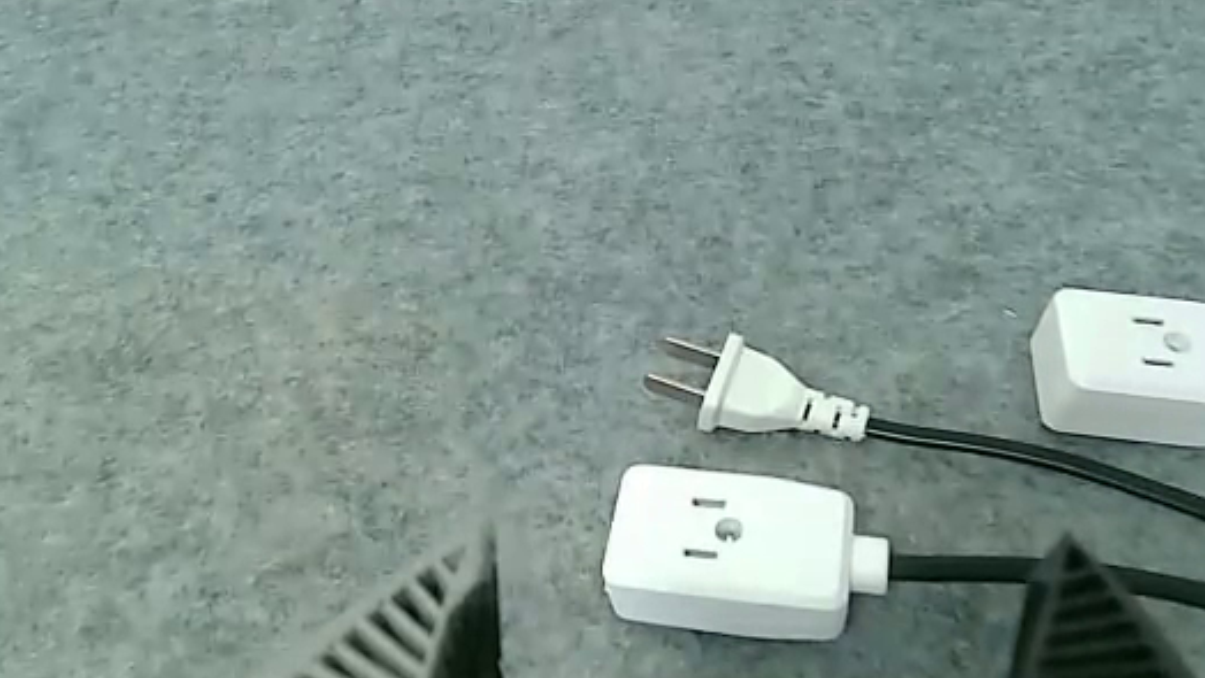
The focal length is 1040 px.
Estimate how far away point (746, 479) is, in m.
0.226
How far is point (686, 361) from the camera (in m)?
0.272
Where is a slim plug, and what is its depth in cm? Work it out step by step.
Position in the image: (739, 387)
Opposite edges: (754, 432), (759, 351)
Apparent size = sqrt((759 - 754)^2 + (432 - 351)^2) = 81 px
Real size ≈ 2.0 cm
Depth = focal length * real size / apparent size = 1040 * 2.0 / 81 = 25.7 cm
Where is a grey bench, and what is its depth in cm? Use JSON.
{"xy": [221, 286], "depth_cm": 30.1}
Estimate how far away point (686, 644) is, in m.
0.224
